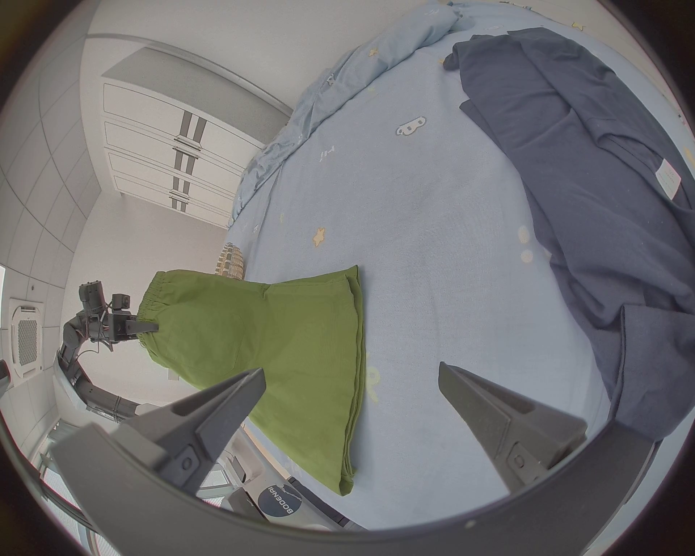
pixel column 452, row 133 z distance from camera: 18.1 cm
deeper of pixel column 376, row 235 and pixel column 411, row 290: pixel column 376, row 235
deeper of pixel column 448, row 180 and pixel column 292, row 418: pixel column 292, row 418
